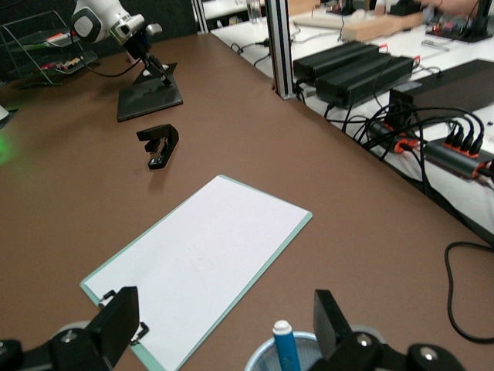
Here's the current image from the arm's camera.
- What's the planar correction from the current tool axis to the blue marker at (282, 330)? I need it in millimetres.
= 37 right; 60 down
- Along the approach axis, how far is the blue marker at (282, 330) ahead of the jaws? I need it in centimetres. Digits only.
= 6.2
